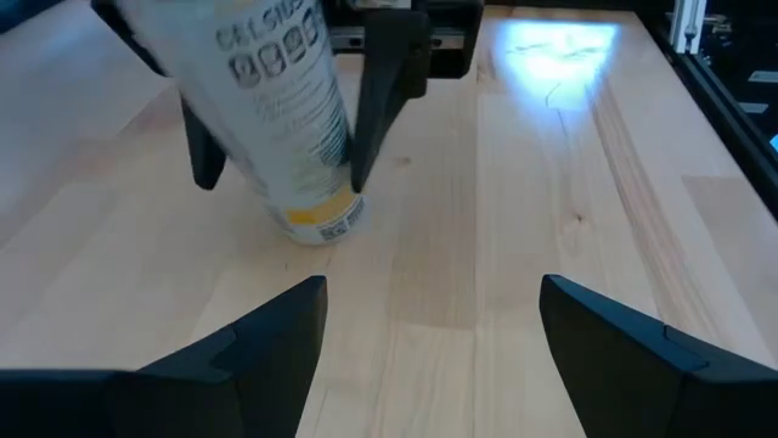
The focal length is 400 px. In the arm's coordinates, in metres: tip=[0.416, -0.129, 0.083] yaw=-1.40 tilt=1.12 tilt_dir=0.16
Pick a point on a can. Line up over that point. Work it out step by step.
Can: pixel (241, 49)
Going straight down, the gripper lands at: (411, 408)
Gap right in the picture ≈ -0.059 m
Gap up in the picture ≈ 0.063 m
Picture right, in the arm's axes = (cos(yaw), sin(yaw)) = (cos(-1.40), sin(-1.40)) = (0.170, -0.985)
Picture up, in the arm's axes = (-sin(yaw), cos(yaw)) = (0.985, 0.170)
Move = gap right × picture right + gap up × picture up = -0.059 × (0.170, -0.985) + 0.063 × (0.985, 0.170) = (0.052, 0.069) m
Target = tip + move = (0.416, -0.129) + (0.052, 0.069) = (0.468, -0.060) m
Distance to move = √(0.052² + 0.069²) = 0.086 m
Lined up already (within 0.02 m)? 0.086 ≥ 0.02, so no
